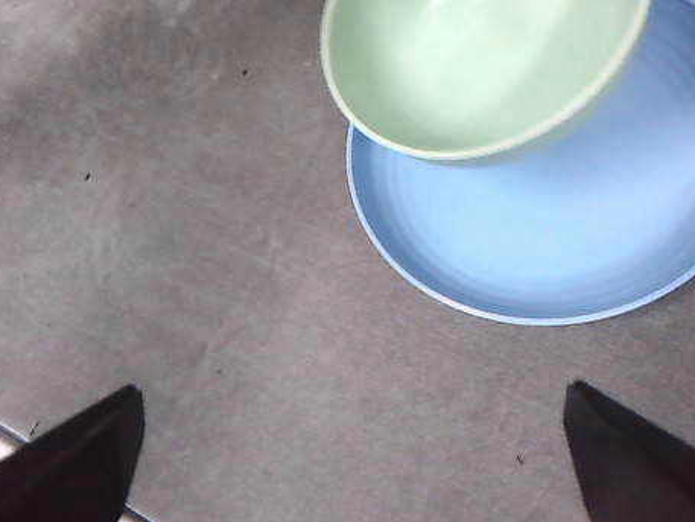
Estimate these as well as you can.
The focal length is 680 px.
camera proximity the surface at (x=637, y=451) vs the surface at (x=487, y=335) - the surface at (x=637, y=451)
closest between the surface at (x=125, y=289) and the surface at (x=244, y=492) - the surface at (x=244, y=492)
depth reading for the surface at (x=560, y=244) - 33.7cm
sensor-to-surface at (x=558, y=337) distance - 32.8cm
